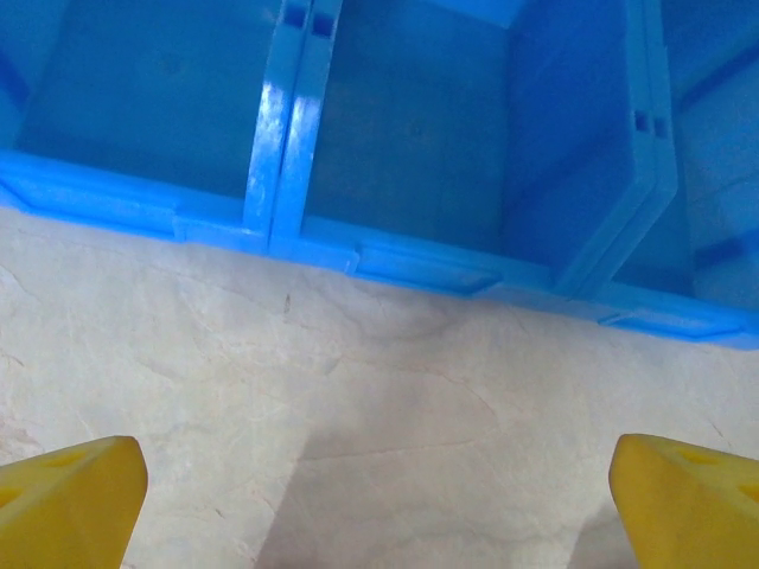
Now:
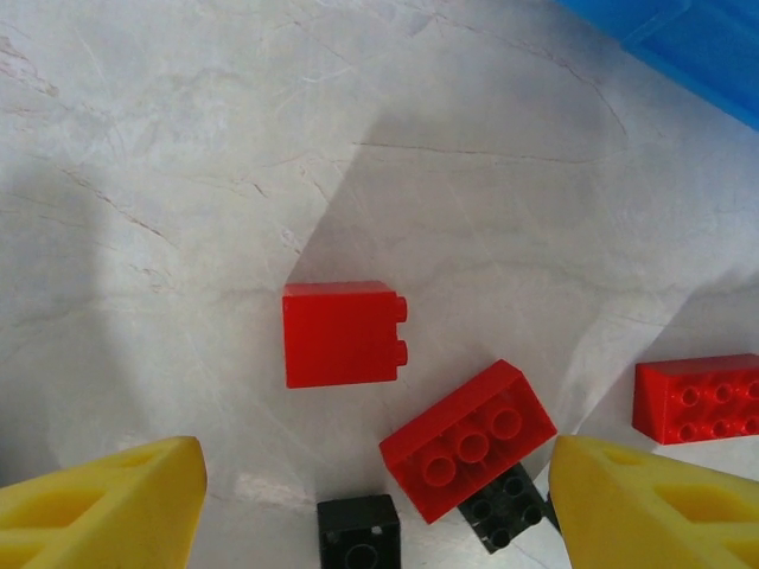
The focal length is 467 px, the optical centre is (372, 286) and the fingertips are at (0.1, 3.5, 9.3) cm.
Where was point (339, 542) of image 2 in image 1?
out of view
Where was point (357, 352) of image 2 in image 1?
out of view
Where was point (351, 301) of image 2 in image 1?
out of view
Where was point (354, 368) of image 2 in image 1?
out of view
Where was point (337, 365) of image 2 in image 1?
out of view
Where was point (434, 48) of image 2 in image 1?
[344, 380]
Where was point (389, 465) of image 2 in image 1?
out of view
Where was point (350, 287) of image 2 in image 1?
out of view
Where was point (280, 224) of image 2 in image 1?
[237, 539]
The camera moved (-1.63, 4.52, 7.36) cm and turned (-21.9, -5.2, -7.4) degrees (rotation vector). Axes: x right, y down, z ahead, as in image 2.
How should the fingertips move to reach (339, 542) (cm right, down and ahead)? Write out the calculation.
Same point in image 1: out of view, so can't triangulate
Estimated depth ≈ 17.7 cm
Right of the camera = (x - centre x) × depth / focal length = (339 - 372) × 17.7 / 467 = -1.3 cm
Down from the camera = (y - centre y) × depth / focal length = (542 - 286) × 17.7 / 467 = 9.7 cm
From the fingertips = (right, down, depth) - fingertips = (-1.3, 9.7, 17.7) - (0.1, 3.5, 9.3) = (-1.4, 6.2, 8.4) cm
Between the fingers? no
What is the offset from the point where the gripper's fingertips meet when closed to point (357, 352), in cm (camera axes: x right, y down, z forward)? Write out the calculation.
Same point in image 1: out of view, so can't triangulate
Estimated depth ≈ 15.8 cm
Right of the camera = (x - centre x) × depth / focal length = (357 - 372) × 15.8 / 467 = -0.5 cm
Down from the camera = (y - centre y) × depth / focal length = (352 - 286) × 15.8 / 467 = 2.2 cm
From the fingertips = (right, down, depth) - fingertips = (-0.5, 2.2, 15.8) - (0.1, 3.5, 9.3) = (-0.6, -1.3, 6.5) cm
Between the fingers? no
